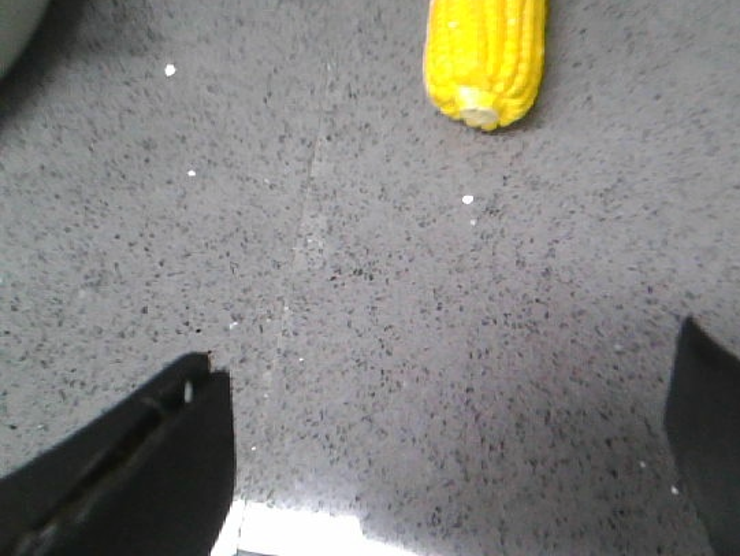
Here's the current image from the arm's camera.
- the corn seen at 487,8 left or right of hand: right
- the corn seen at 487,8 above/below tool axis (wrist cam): 51 millimetres up
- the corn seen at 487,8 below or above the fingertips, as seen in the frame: above
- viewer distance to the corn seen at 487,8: 278 millimetres
